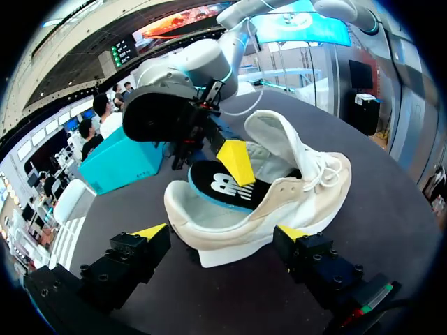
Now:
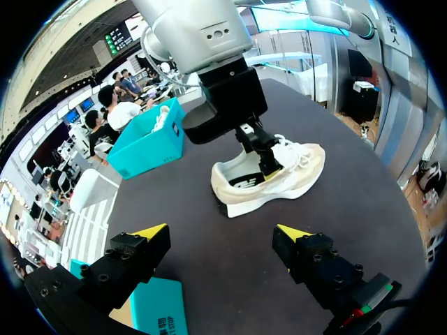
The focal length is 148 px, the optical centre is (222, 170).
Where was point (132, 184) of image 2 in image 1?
[103, 201]
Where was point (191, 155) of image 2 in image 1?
[166, 172]
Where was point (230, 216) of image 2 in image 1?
[204, 265]
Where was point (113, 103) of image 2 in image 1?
[106, 113]
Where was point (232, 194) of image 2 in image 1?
[204, 237]
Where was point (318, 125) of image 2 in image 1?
[330, 134]
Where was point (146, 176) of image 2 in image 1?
[117, 194]
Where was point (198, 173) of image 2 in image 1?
hidden
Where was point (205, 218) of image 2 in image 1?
[171, 260]
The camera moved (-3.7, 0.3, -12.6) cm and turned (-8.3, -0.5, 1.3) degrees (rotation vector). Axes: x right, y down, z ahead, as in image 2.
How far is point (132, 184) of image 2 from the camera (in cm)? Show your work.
Same point in image 1: (103, 201)
Lens distortion: too large to triangulate
Estimated depth: about 52.1 cm
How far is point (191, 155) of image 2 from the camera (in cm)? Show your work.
Same point in image 1: (166, 172)
Lens distortion: small
With the camera's turn undone = (166, 172) rotated by (8.3, 0.5, -1.3) degrees = (167, 152)
Shift in x = 167 - 191 = -24 px
Pixels from centre = 167 - 222 = -55 px
Depth = (focal length * move right - pixels from centre * move ahead) / shift = (148 * (-3.7) - (-55) * (-12.6)) / (-24) = (-547.6 - 693) / (-24) = -1240.6 / (-24) = 51.7 cm
